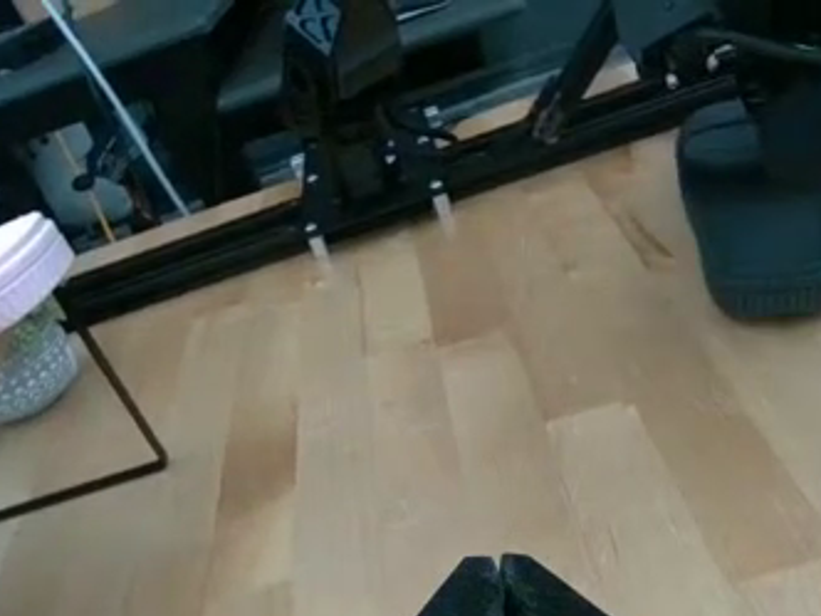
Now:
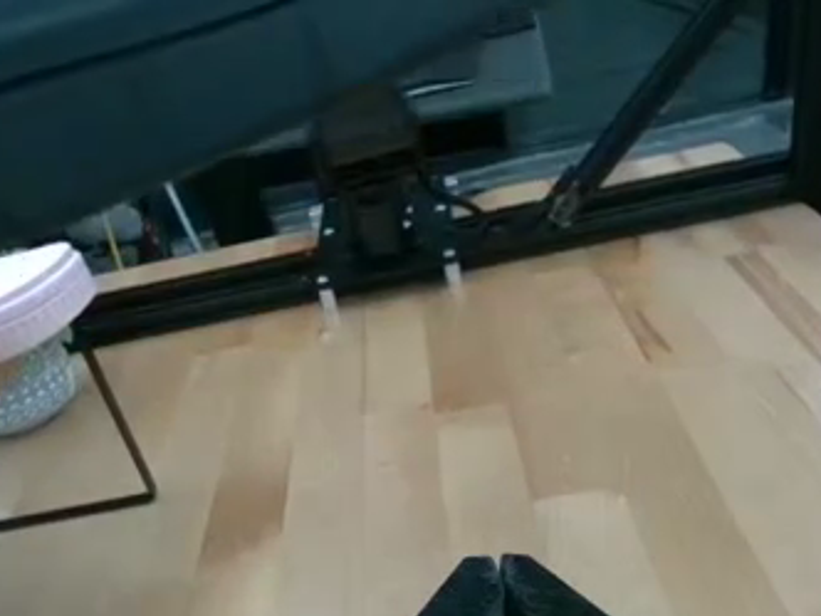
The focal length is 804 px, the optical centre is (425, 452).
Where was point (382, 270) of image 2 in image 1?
[369, 211]
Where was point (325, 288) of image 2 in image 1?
[314, 235]
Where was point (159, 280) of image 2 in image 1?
[149, 249]
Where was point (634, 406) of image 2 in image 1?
[638, 317]
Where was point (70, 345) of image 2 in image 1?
[65, 323]
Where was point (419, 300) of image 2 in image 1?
[410, 236]
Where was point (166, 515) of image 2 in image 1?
[180, 480]
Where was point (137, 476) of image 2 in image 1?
[146, 445]
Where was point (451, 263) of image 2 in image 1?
[439, 195]
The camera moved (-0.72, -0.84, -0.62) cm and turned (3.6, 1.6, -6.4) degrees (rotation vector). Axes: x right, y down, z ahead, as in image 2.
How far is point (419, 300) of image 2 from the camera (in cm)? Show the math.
In image 1: (410, 236)
Lens distortion: small
Without the rotation = (410, 236) rotated by (-3.6, -1.6, 6.4) degrees = (409, 288)
Disparity in y = 288 - 300 = -12 px
Pixels from centre = 288 - 452 = -164 px
Depth = (focal length * move down - pixels from centre * move ahead) / disparity = (804 * (-0.84) - (-164) * (-0.62)) / (-12) = (-675.36 - 101.68) / (-12) = -777.04 / (-12) = 64.8 cm
